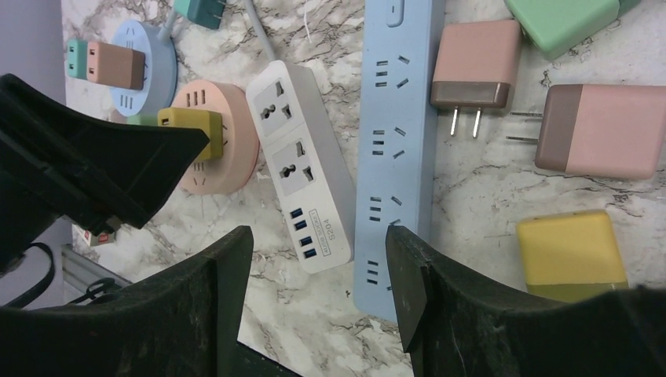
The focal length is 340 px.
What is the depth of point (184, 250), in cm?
39.9
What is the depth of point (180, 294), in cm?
7.8
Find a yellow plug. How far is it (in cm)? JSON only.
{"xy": [569, 250], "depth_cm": 16.1}
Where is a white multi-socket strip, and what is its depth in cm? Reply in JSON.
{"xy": [312, 182], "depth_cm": 24.2}
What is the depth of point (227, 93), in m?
0.303
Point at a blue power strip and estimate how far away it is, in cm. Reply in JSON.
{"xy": [403, 27], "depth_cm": 19.8}
